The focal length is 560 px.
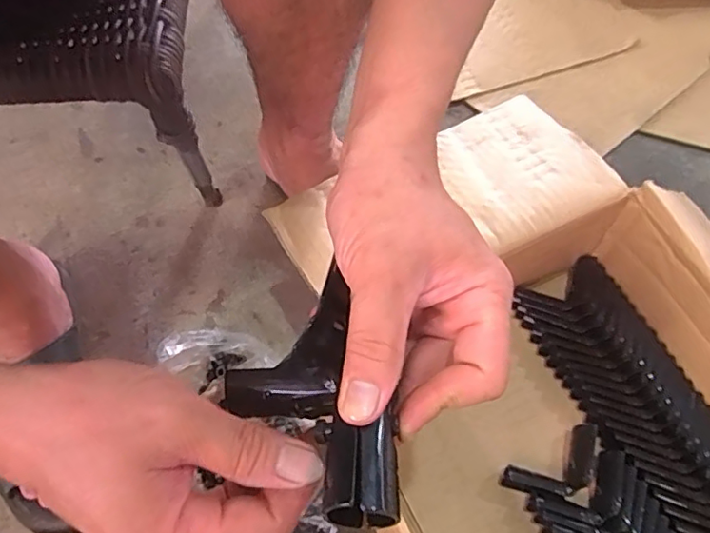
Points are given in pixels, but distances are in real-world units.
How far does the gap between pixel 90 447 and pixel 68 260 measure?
0.455 metres

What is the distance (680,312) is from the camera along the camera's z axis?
18.42 inches

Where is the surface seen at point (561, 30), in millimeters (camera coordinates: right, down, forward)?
(253, -286, 726)

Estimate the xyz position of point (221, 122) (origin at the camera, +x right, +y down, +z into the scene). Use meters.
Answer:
(-0.159, -0.168, 0.685)

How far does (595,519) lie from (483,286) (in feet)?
0.972

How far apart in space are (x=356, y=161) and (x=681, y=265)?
31.4cm

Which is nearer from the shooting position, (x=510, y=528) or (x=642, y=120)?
(x=510, y=528)

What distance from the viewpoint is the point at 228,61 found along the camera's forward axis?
731 mm

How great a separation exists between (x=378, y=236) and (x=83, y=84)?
33.1 centimetres

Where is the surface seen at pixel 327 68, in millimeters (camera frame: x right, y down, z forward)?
(-20, -140, 416)

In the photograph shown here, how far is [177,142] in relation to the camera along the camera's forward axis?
0.514 m

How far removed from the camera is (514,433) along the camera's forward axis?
1.620ft

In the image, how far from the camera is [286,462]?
0.232 meters

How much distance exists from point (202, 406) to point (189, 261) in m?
0.398

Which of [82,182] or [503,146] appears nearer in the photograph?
[503,146]

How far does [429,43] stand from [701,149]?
497mm

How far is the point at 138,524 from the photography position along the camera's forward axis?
201 mm

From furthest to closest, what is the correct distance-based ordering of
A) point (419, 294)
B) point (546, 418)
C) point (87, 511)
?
point (546, 418)
point (419, 294)
point (87, 511)

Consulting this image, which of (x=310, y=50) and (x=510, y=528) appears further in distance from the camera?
(x=510, y=528)

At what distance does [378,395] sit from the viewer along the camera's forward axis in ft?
0.756

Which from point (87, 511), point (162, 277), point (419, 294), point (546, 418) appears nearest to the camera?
point (87, 511)

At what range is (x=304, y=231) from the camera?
43.7 centimetres

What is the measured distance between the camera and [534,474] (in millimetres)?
455
